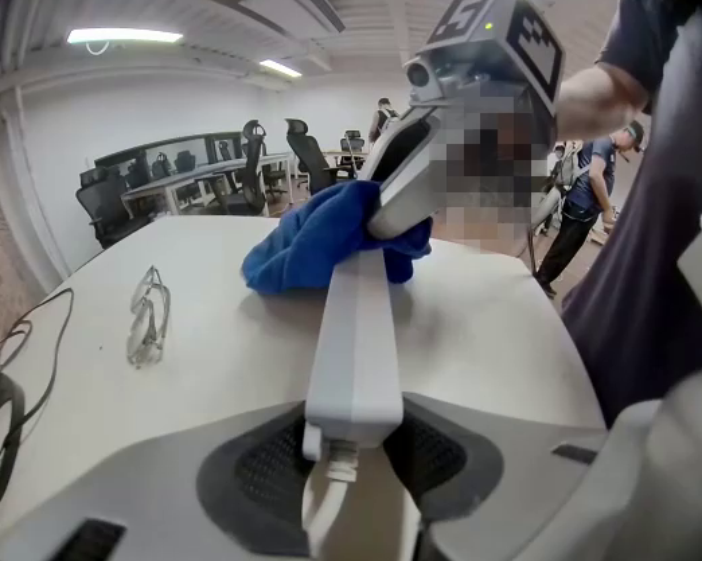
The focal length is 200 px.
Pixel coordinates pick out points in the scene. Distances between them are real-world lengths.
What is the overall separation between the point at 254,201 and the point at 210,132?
10.471 ft

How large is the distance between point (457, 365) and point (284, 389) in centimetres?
12.1

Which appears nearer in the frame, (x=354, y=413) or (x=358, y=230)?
(x=354, y=413)

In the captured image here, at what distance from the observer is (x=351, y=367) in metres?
0.080

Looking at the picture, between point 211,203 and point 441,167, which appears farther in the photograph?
point 211,203

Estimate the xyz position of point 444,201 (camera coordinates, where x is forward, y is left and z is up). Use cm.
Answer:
(11.1, -5.5, 4.7)

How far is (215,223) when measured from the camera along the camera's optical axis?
0.342 metres

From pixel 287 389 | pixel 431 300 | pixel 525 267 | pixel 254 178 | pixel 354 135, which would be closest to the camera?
pixel 287 389

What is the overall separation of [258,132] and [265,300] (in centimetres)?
204.3

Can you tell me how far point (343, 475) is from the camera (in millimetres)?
69

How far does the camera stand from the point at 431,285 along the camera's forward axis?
0.670ft

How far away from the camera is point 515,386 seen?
11.3 centimetres

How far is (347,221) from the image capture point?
0.386 ft

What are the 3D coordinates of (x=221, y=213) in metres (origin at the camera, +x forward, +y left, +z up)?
(1.622, 1.174, 0.633)

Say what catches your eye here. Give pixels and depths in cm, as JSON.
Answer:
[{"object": "long white power strip", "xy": [354, 312], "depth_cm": 10.0}]

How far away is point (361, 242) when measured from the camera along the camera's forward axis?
0.431ft

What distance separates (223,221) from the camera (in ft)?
1.160

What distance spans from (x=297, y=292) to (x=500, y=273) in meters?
0.253
